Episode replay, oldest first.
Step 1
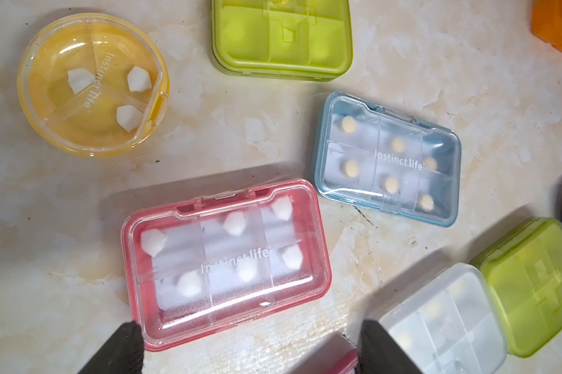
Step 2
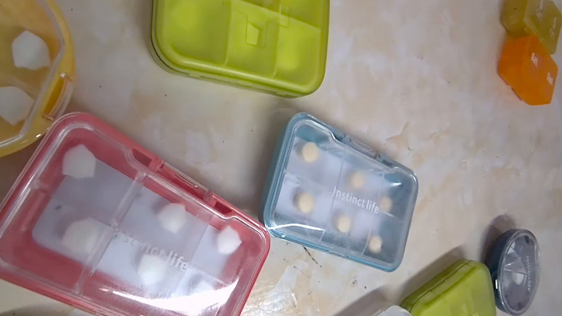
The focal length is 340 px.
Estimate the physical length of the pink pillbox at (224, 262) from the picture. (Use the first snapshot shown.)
Best guess, 0.115 metres.
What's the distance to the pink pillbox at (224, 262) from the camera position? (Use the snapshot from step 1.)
0.187 metres or so.
